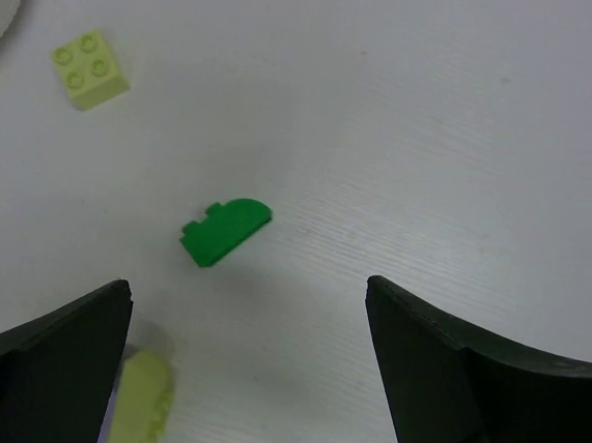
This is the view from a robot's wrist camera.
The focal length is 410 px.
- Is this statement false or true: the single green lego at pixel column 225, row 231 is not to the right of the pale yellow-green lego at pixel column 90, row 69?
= false
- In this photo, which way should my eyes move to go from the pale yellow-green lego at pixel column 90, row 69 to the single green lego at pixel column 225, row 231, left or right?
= right
